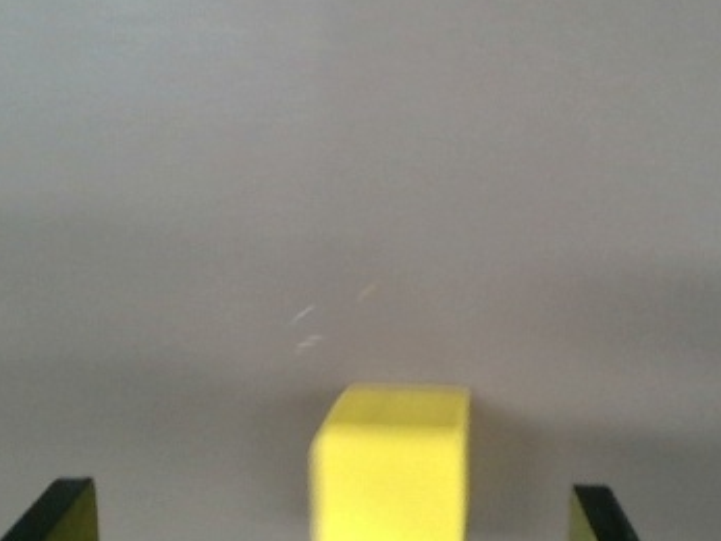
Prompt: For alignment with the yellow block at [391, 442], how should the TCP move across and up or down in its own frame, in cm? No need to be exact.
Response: Move the gripper 1 cm to the right and 3 cm down.

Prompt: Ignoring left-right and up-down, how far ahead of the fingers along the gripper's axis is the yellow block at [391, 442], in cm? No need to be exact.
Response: The yellow block at [391, 442]: 10 cm.

